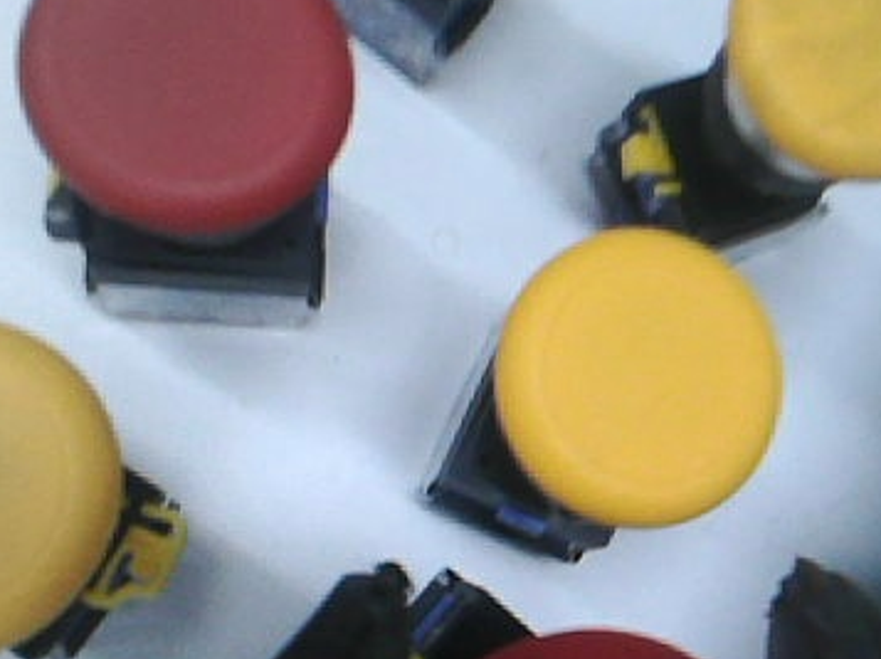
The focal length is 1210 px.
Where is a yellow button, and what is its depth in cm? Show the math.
Location: (640, 354)
Edges: (592, 516), (685, 238)
Span in pixels = sqrt((685 - 592)**2 + (516 - 238)**2) = 293 px
Real span ~ 3.8 cm
Depth = focal length * real span / span in pixels = 1210 * 3.8 / 293 = 15.7 cm
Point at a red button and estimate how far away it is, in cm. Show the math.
Location: (183, 58)
Edges: (20, 77), (351, 77)
Span in pixels = 351 - 20 = 331 px
Real span ~ 3.8 cm
Depth = focal length * real span / span in pixels = 1210 * 3.8 / 331 = 13.9 cm
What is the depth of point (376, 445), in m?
0.219
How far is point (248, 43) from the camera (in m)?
0.147
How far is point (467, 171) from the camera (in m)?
0.231
